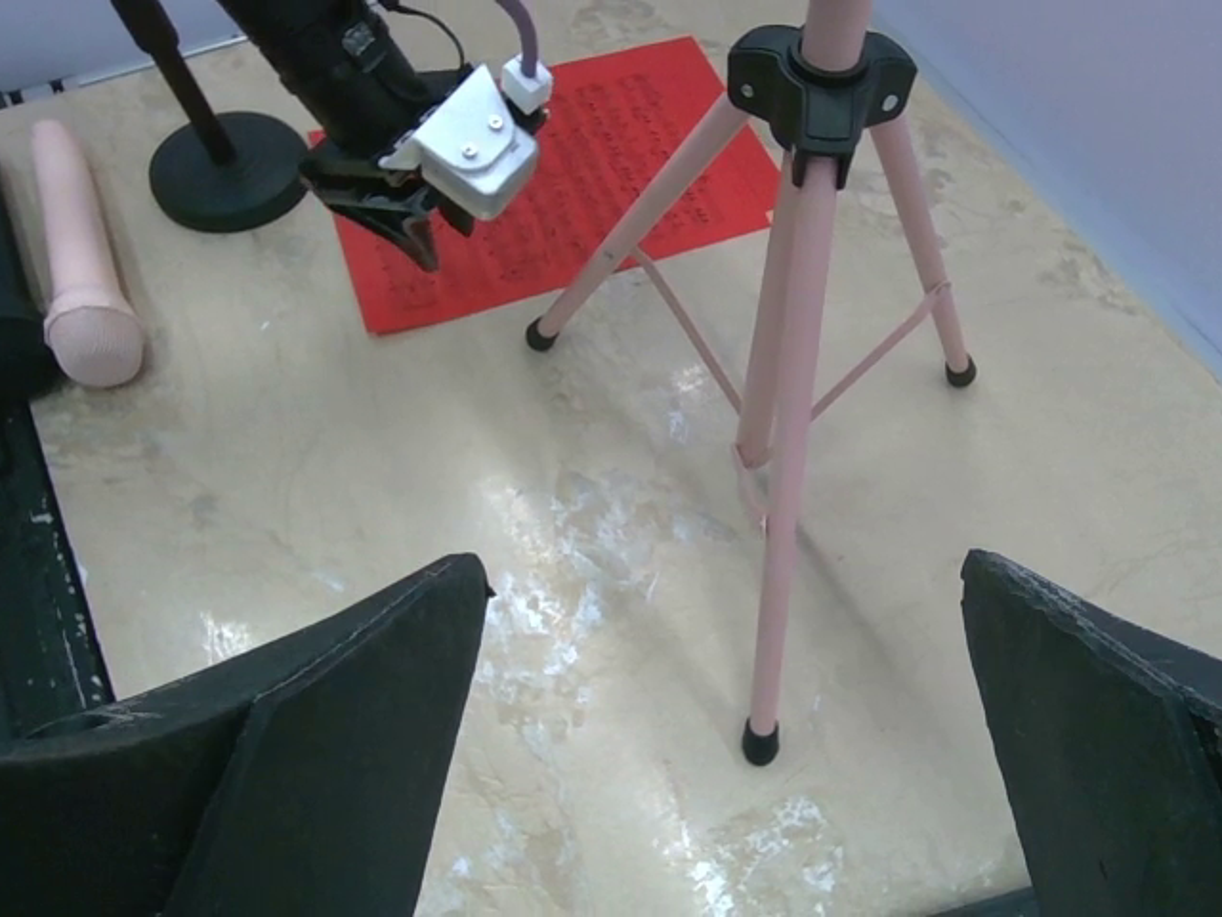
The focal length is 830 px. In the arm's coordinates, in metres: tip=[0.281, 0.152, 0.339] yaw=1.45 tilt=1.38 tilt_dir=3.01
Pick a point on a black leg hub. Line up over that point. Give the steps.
Black leg hub: pixel (816, 106)
Going straight down, the gripper lands at: (672, 858)
Offset right in the picture ≈ 0.031 m
Offset up in the picture ≈ 0.176 m
Picture right, in the arm's axes = (cos(yaw), sin(yaw)) = (cos(1.45), sin(1.45)) = (0.121, 0.993)
Picture up, in the arm's axes = (-sin(yaw), cos(yaw)) = (-0.993, 0.121)
Move = offset right × picture right + offset up × picture up = 0.031 × (0.121, 0.993) + 0.176 × (-0.993, 0.121) = (-0.171, 0.052) m
Target = tip + move = (0.281, 0.152) + (-0.171, 0.052) = (0.110, 0.204) m
Length of the move = √((-0.171)² + 0.052²) = 0.179 m
Lined up to begin with (within 0.02 m)? 0.179 ≥ 0.02, so no
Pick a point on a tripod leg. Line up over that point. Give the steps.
Tripod leg: pixel (894, 144)
Going straight down, the gripper lands at: (672, 858)
Offset right in the picture ≈ 0.072 m
Offset up in the picture ≈ 0.221 m
Picture right, in the arm's axes = (cos(yaw), sin(yaw)) = (cos(1.45), sin(1.45)) = (0.121, 0.993)
Picture up, in the arm's axes = (-sin(yaw), cos(yaw)) = (-0.993, 0.121)
Move = offset right × picture right + offset up × picture up = 0.072 × (0.121, 0.993) + 0.221 × (-0.993, 0.121) = (-0.211, 0.098) m
Target = tip + move = (0.281, 0.152) + (-0.211, 0.098) = (0.070, 0.250) m
Length of the move = √((-0.211)² + 0.098²) = 0.233 m
Lined up to begin with (within 0.02 m)? 0.233 ≥ 0.02, so no
